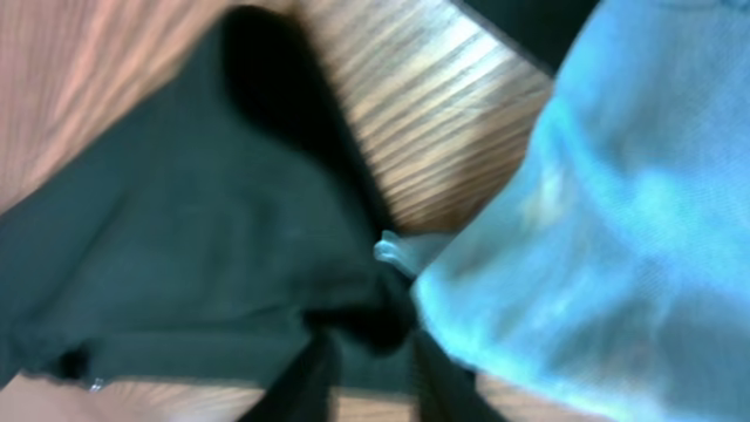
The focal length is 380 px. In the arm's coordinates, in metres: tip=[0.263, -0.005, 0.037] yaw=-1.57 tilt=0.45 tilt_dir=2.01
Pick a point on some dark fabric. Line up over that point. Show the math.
Dark fabric: at (185, 250)
Spot straight below the gripper: (422, 248)
Gap right in the picture ~ -0.126 m
Gap up in the picture ~ -0.048 m
Picture right, in the arm's axes = (cos(yaw), sin(yaw)) = (cos(-1.57), sin(-1.57)) = (0.001, -1.000)
Picture up, in the arm's axes = (-sin(yaw), cos(yaw)) = (1.000, 0.001)
Move = gap right * picture right + gap up * picture up = -0.126 * (0.001, -1.000) + (-0.048) * (1.000, 0.001) = (-0.048, 0.126) m
New position = tip + move = (0.263, -0.005) + (-0.048, 0.126) = (0.215, 0.121) m
Length of the move = sqrt((-0.048)**2 + 0.126**2) = 0.135 m
Lined up already (within 0.02 m)? 0.135 >= 0.02, so no
